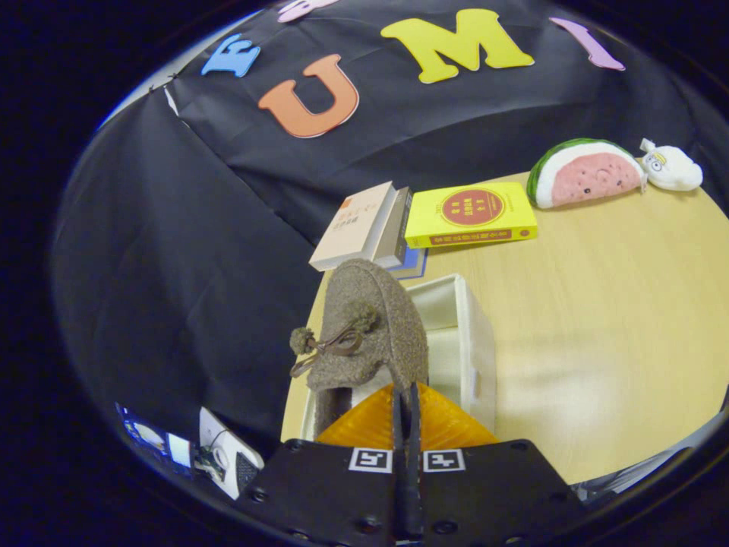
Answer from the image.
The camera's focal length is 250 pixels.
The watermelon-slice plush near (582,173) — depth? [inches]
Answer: 11.7 inches
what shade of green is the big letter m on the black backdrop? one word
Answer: yellow
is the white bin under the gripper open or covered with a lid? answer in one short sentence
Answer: the white bin is open at the top.
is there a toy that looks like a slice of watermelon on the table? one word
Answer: yes
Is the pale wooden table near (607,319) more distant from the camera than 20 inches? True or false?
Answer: false
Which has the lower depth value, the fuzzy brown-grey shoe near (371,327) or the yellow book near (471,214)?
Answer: the fuzzy brown-grey shoe
